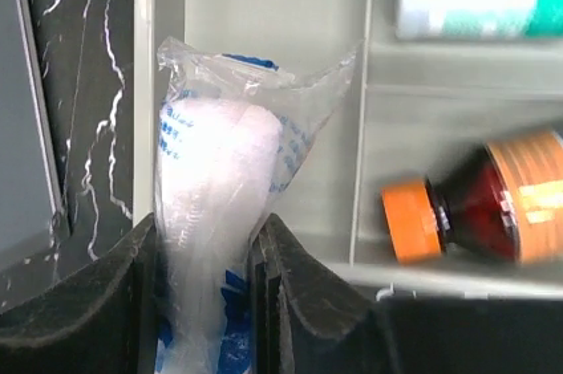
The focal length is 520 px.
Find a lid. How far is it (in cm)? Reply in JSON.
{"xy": [412, 220], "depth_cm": 18.4}
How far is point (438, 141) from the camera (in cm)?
21.1
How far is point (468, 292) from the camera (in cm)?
18.5
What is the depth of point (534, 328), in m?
0.033
